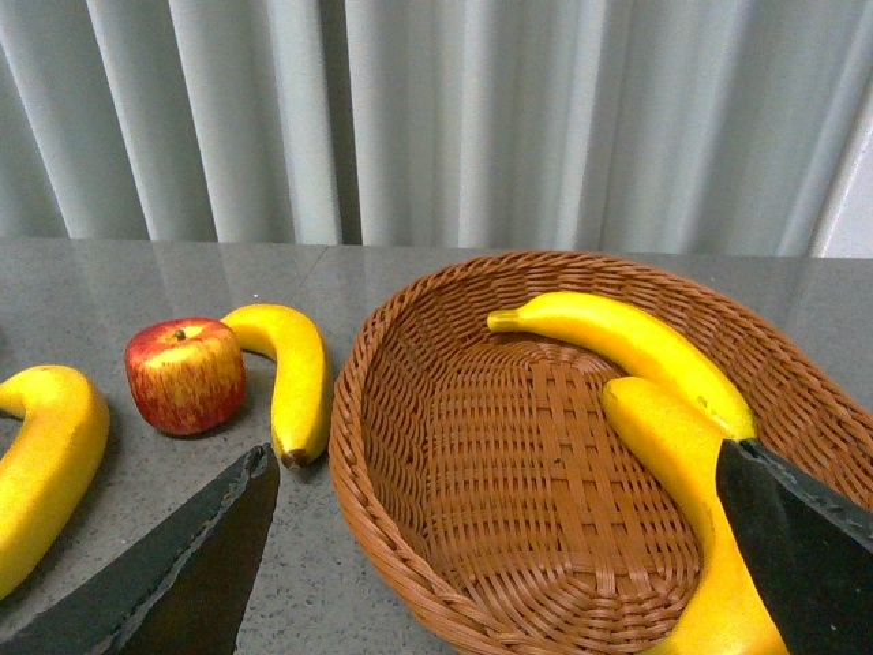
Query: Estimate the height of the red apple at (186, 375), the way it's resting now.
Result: 5.7 centimeters
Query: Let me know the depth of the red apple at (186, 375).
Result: 32.2 centimeters
